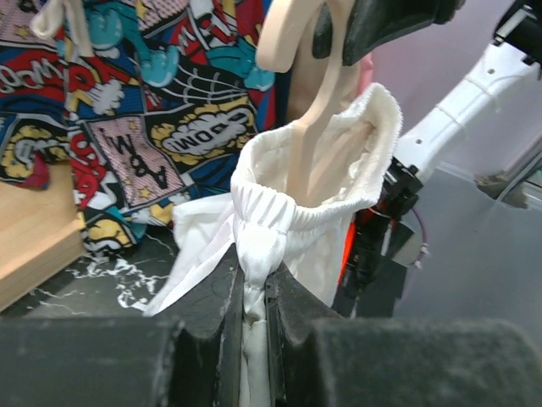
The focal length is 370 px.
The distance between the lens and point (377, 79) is 768 mm.
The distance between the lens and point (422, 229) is 658 mm.
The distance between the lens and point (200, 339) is 43 mm.
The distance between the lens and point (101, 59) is 465 mm.
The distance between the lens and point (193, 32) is 386 mm.
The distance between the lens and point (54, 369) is 30 mm.
